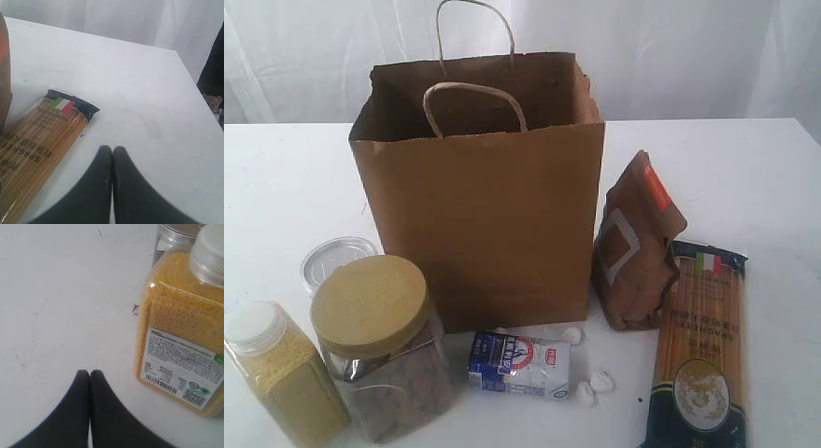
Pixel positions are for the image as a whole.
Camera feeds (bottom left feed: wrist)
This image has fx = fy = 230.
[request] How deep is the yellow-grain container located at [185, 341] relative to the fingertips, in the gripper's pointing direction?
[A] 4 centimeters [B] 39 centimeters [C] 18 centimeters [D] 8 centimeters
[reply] A
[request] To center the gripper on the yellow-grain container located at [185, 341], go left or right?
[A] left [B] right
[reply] B
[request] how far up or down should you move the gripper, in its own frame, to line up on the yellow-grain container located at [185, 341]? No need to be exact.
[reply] 1 centimeter up.
